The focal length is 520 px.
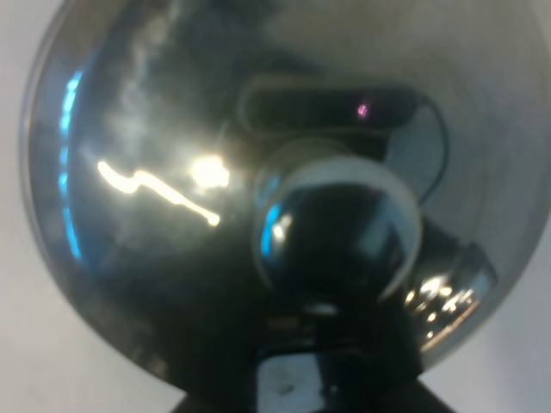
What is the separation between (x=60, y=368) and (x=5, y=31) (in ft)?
0.382

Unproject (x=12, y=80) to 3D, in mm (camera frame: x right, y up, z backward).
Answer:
(-88, 42, -175)

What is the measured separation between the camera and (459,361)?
0.659ft

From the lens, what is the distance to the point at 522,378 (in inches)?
8.03

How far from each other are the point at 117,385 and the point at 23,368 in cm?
3.3

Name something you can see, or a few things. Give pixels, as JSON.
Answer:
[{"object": "domed lid", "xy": [164, 181]}]

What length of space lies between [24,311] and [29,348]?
13 millimetres

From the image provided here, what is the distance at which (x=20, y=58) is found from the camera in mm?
174

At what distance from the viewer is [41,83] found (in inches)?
6.91

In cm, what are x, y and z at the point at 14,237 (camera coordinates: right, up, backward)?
(-9.1, -1.0, -18.3)

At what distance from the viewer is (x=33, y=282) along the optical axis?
0.185 metres

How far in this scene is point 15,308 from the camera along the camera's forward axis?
0.610 ft

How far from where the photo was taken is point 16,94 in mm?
176

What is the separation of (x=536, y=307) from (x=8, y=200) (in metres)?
0.195

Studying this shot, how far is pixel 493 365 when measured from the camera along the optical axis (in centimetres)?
20.2
